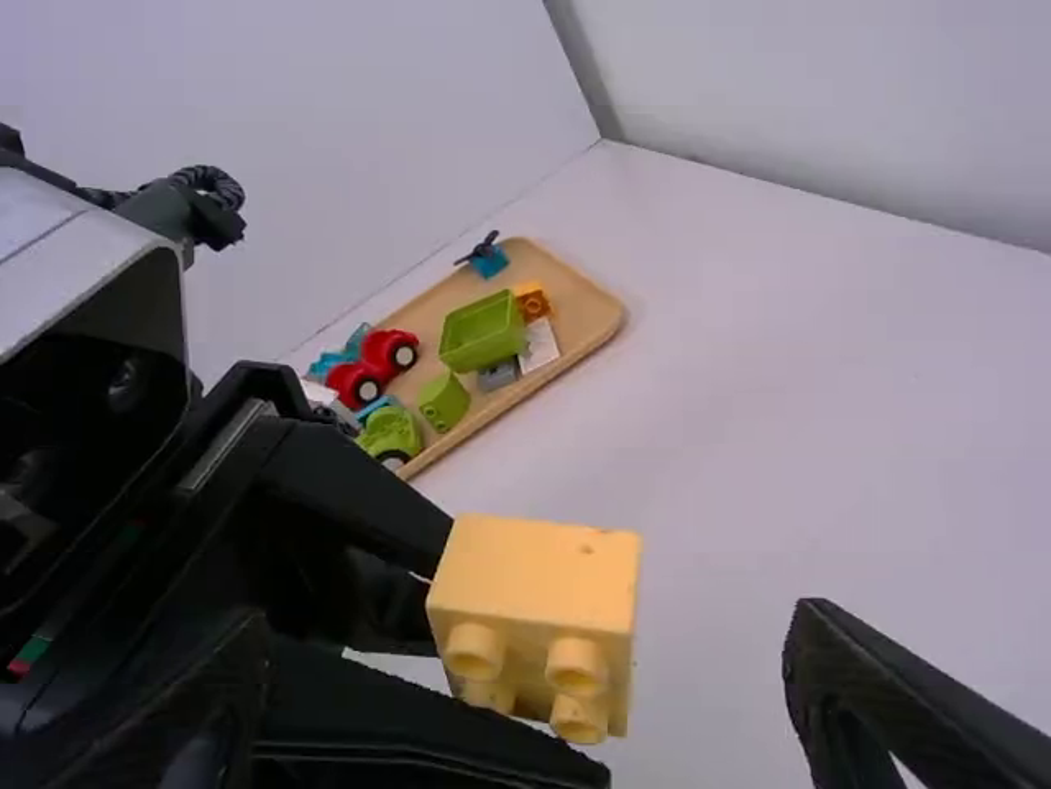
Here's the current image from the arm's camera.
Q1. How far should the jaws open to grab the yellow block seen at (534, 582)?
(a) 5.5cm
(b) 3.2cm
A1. b

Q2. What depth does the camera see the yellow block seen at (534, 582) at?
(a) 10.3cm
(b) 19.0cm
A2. a

